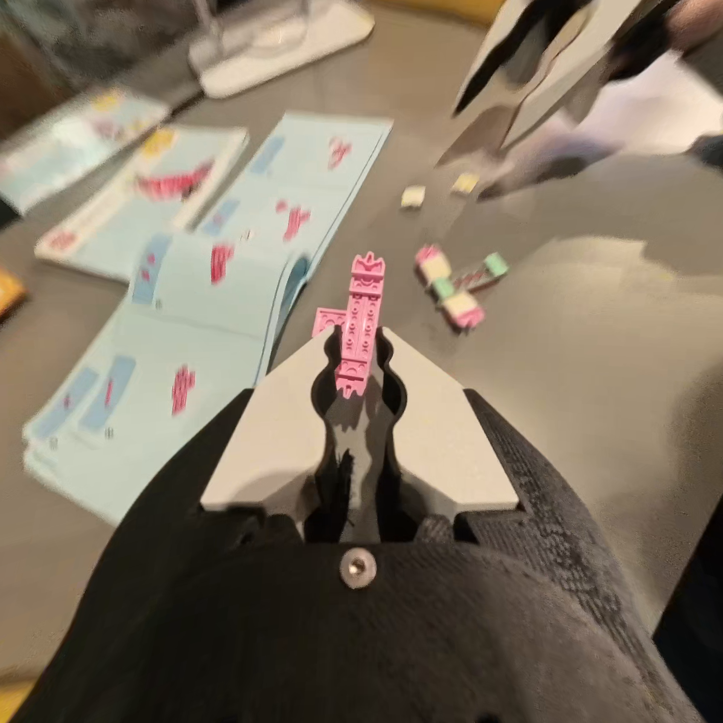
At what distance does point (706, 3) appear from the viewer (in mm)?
176

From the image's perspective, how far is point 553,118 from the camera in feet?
0.916

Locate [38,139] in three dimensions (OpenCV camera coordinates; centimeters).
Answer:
(-40.0, -27.4, 37.5)

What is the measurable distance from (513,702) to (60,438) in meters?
0.284

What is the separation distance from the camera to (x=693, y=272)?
20.1cm

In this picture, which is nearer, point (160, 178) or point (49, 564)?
point (49, 564)

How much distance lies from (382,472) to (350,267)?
0.153m

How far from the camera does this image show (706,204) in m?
0.221

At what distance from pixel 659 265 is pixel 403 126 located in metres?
0.252

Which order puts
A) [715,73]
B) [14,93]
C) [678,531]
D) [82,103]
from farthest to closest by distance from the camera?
[14,93]
[82,103]
[715,73]
[678,531]

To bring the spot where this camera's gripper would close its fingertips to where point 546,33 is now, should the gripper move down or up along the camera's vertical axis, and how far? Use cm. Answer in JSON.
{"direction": "up", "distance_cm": 22.0}

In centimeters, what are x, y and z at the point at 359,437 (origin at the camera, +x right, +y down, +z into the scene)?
(-0.1, 4.7, 18.5)

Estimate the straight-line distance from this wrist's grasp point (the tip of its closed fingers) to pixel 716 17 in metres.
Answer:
0.288

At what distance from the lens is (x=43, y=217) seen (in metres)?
0.313

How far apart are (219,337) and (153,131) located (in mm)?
315

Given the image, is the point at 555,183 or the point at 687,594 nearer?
the point at 687,594

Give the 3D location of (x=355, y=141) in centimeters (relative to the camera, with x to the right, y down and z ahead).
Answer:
(-0.6, -21.9, 30.1)

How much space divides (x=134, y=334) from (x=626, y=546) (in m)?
0.331

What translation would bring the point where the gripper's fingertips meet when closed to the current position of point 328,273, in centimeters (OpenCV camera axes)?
(-2.7, -5.4, 8.8)

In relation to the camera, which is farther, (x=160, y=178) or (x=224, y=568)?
(x=160, y=178)

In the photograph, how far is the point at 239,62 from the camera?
0.390 meters

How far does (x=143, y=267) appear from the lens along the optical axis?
225mm

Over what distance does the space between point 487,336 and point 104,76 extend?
3216 mm

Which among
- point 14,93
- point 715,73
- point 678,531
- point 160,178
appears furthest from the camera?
point 14,93

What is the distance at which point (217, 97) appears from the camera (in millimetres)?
369

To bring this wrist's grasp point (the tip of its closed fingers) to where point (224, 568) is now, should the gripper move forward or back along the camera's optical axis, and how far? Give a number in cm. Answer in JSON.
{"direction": "back", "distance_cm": 10.2}

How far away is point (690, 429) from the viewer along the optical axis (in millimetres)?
165
